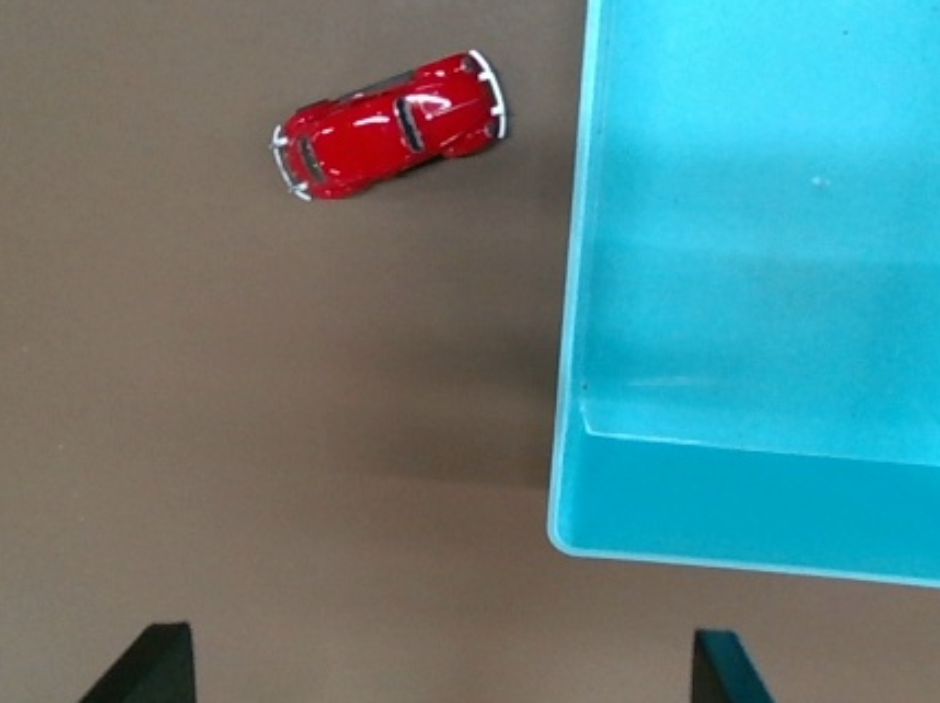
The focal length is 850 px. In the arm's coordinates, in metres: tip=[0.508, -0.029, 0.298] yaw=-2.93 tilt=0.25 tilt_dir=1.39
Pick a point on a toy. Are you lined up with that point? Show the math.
Toy: at (395, 123)
Spot straight below the gripper: (535, 260)
Gap right in the picture ≈ -0.064 m
Gap up in the picture ≈ 0.074 m
Picture right, in the arm's axes = (cos(yaw), sin(yaw)) = (cos(-2.93), sin(-2.93)) = (-0.978, -0.210)
Picture up, in the arm's axes = (-sin(yaw), cos(yaw)) = (0.210, -0.978)
Move = gap right × picture right + gap up × picture up = -0.064 × (-0.978, -0.210) + 0.074 × (0.210, -0.978) = (0.078, -0.059) m
Goal = tip + move = (0.508, -0.029) + (0.078, -0.059) = (0.586, -0.088) m
Distance to move = √(0.078² + (-0.059)²) = 0.098 m
Lined up (within 0.02 m)? 0.098 ≥ 0.02, so no
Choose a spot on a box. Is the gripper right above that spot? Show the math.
Box: at (833, 206)
Spot straight below the gripper: (535, 260)
Gap right in the picture ≈ 0.149 m
Gap up in the picture ≈ 0.029 m
Picture right, in the arm's axes = (cos(yaw), sin(yaw)) = (cos(-2.93), sin(-2.93)) = (-0.978, -0.210)
Picture up, in the arm's axes = (-sin(yaw), cos(yaw)) = (0.210, -0.978)
Move = gap right × picture right + gap up × picture up = 0.149 × (-0.978, -0.210) + 0.029 × (0.210, -0.978) = (-0.140, -0.060) m
Goal = tip + move = (0.508, -0.029) + (-0.140, -0.060) = (0.368, -0.089) m
Distance to move = √((-0.140)² + (-0.060)²) = 0.152 m
Lined up (within 0.02 m)? 0.152 ≥ 0.02, so no
